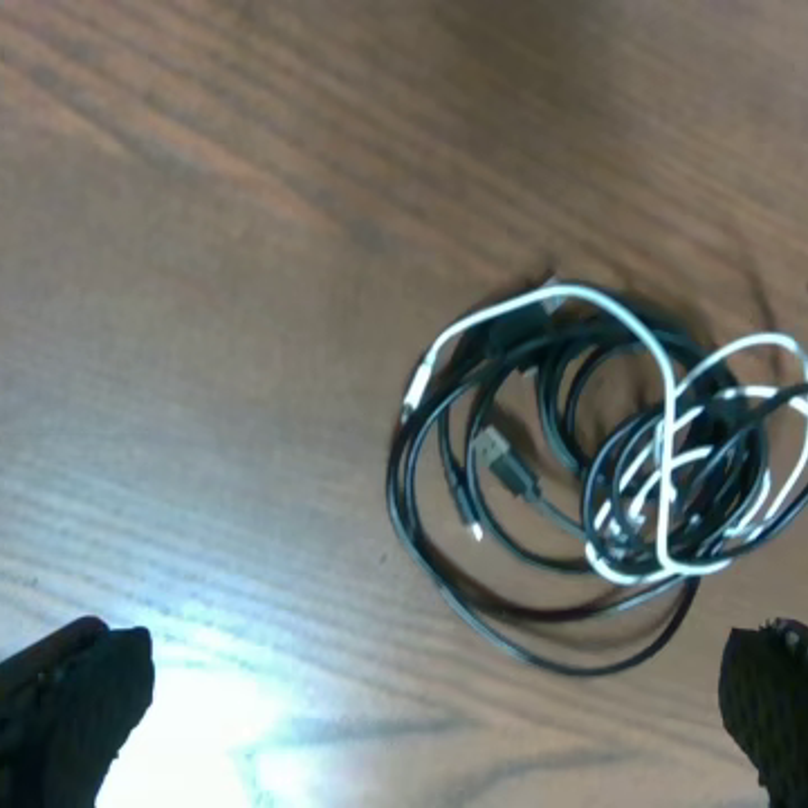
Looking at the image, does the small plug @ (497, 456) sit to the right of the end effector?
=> yep
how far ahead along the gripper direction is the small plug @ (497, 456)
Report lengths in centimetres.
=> 20.8 cm
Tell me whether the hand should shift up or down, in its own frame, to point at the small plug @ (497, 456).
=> down
